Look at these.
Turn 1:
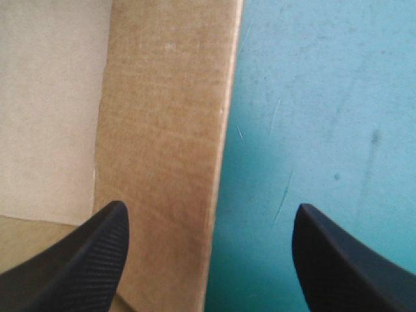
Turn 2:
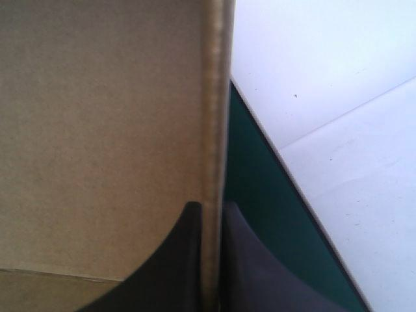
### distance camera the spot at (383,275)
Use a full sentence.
From where the picture was taken, the spot at (383,275) is about 23.5 centimeters away.

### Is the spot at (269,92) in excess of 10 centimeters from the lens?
Yes.

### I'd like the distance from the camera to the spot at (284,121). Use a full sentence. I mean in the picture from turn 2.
Relative to the camera, the spot at (284,121) sits at a depth of 23.8 centimeters.

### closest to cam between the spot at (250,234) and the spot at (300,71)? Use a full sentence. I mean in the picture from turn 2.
Of the two, the spot at (250,234) and the spot at (300,71), the one nearest the camera is the spot at (250,234).

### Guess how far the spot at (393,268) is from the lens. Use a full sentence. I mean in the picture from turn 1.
The spot at (393,268) is at a depth of 7.8 centimeters.

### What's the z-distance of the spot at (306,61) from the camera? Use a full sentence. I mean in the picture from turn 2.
The depth at the spot at (306,61) is 23.2 centimeters.

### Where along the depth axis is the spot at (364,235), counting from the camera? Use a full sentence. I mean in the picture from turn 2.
The distance between the lens and the spot at (364,235) is 23.5 centimeters.

